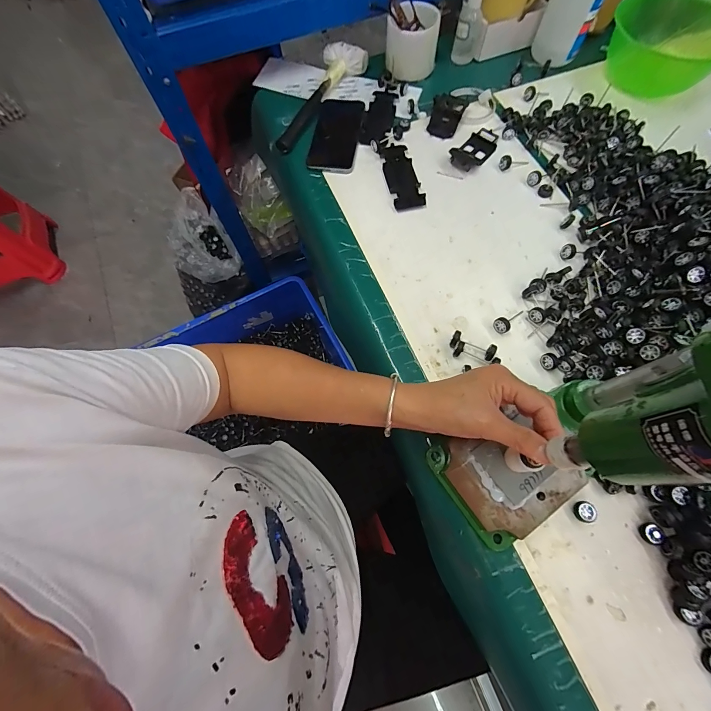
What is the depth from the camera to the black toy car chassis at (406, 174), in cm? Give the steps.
Edge pixels: (391, 144), (413, 210)
True size parallel to the image plane ≈ 10.7 cm
Size in pixels = √((413 - 391)² + (210 - 144)²) = 70 px
Focal length ≈ 330 px
Distance from the camera = focal length × true size / size in pixels = 330 × 10.7 / 70 = 50.4 cm
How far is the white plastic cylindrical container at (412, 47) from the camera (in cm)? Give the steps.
Edge pixels: (415, 1), (410, 82)
True size parallel to the image plane ≈ 14.2 cm
Size in pixels = √((415 - 410)² + (82 - 1)²) = 81 px
Distance from the camera = focal length × true size / size in pixels = 330 × 14.2 / 81 = 57.9 cm
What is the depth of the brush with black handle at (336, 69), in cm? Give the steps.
Edge pixels: (345, 42), (288, 153)
True size parallel to the image plane ≈ 21.4 cm
Size in pixels = √((345 - 288)² + (153 - 42)²) = 125 px
Distance from the camera = focal length × true size / size in pixels = 330 × 21.4 / 125 = 56.5 cm
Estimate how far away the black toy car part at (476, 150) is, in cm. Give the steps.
Edge pixels: (453, 166), (496, 135)
True size parallel to the image plane ≈ 8.5 cm
Size in pixels = √((496 - 453)² + (166 - 135)²) = 53 px
Distance from the camera = focal length × true size / size in pixels = 330 × 8.5 / 53 = 52.9 cm
